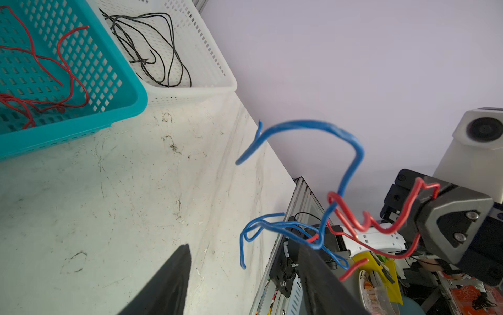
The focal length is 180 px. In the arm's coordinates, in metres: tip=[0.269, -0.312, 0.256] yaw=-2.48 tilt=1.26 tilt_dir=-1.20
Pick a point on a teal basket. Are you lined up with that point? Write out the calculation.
Teal basket: at (97, 61)
Where the gripper would land if it went straight down: (122, 289)
Offset right in the picture: about -0.144 m
Offset up in the picture: about 0.230 m
Picture right, in the arm's axes = (cos(yaw), sin(yaw)) = (cos(-2.48), sin(-2.48)) = (-0.789, -0.614)
Picture up, in the arm's axes = (-sin(yaw), cos(yaw)) = (0.614, -0.789)
Move = offset right * picture right + offset up * picture up = -0.144 * (-0.789, -0.614) + 0.230 * (0.614, -0.789) = (0.255, -0.093) m
Goal = tip + move = (0.269, -0.312) + (0.255, -0.093) = (0.524, -0.405) m
Distance to move = sqrt(0.255^2 + (-0.093)^2) = 0.271 m
Lined up (within 0.02 m)? 0.271 >= 0.02, so no
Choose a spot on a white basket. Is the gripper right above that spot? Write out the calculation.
White basket: at (213, 80)
Where the gripper would land if it went straight down: (122, 289)
Offset right in the picture: about 0.035 m
Offset up in the picture: about 0.416 m
Picture right, in the arm's axes = (cos(yaw), sin(yaw)) = (cos(-2.48), sin(-2.48)) = (-0.789, -0.614)
Picture up, in the arm's axes = (-sin(yaw), cos(yaw)) = (0.614, -0.789)
Move = offset right * picture right + offset up * picture up = 0.035 * (-0.789, -0.614) + 0.416 * (0.614, -0.789) = (0.228, -0.350) m
Goal = tip + move = (0.269, -0.312) + (0.228, -0.350) = (0.497, -0.662) m
Distance to move = sqrt(0.228^2 + (-0.350)^2) = 0.418 m
Lined up (within 0.02 m)? 0.418 >= 0.02, so no
